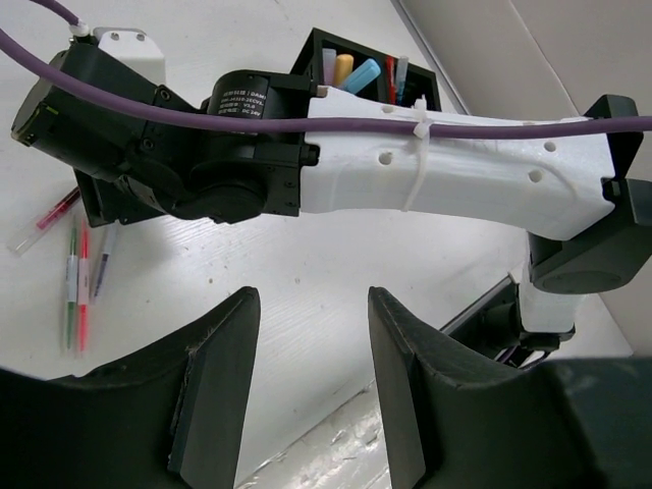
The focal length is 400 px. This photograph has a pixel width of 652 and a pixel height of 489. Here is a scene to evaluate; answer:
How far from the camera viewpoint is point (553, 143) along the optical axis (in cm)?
22.7

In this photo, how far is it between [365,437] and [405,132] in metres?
0.392

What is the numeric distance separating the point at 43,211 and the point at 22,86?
15.0 cm

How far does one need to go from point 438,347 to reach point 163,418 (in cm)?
5.6

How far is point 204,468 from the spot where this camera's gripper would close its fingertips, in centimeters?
7.5

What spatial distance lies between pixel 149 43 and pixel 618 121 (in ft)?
1.092

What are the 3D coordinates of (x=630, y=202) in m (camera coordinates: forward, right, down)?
(0.215, 0.164, -0.026)

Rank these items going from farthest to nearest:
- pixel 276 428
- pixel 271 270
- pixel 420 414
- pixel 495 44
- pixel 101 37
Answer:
pixel 495 44 > pixel 271 270 > pixel 276 428 > pixel 101 37 > pixel 420 414

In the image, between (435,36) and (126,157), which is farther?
(435,36)

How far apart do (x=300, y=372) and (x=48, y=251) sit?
0.298 meters

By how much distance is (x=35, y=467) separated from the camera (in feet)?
0.136

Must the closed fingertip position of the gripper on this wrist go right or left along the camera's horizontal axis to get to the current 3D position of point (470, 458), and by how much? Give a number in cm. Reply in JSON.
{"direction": "right", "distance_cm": 2.5}

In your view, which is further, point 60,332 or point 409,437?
point 60,332

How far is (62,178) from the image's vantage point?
42.5cm

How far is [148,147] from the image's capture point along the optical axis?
22.7 cm

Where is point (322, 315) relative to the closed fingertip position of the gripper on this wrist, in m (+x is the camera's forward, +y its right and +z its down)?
(0.361, -0.003, 0.067)

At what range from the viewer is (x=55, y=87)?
196mm

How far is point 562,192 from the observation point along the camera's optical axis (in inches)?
8.74

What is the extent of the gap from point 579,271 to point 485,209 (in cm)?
8.9

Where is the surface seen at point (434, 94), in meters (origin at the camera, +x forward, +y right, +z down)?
(0.541, 0.144, -0.213)

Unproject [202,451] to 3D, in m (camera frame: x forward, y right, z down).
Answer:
(0.083, -0.027, 0.042)

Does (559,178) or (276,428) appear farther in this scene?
(276,428)

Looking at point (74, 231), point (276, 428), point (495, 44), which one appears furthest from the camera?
point (495, 44)

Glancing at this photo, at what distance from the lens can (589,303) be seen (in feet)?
2.450

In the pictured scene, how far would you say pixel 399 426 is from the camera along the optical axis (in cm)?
8.6

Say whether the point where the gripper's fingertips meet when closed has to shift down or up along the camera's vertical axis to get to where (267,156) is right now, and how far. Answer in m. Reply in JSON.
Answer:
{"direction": "up", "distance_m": 0.066}

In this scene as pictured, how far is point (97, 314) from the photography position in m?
0.402
